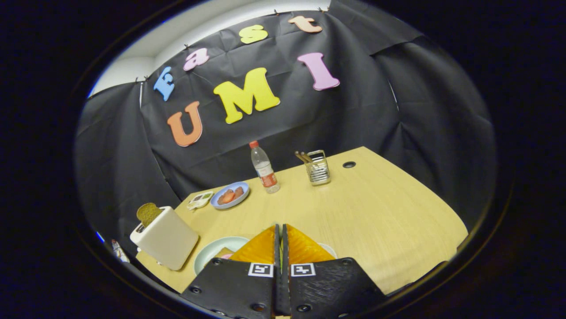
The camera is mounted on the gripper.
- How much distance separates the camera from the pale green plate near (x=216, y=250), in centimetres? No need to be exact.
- About 28 centimetres from the camera.
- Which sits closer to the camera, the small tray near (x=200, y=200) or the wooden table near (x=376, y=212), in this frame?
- The wooden table.
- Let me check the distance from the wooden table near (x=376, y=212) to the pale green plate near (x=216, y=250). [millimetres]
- About 443 millimetres.
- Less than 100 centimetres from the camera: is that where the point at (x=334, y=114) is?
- yes
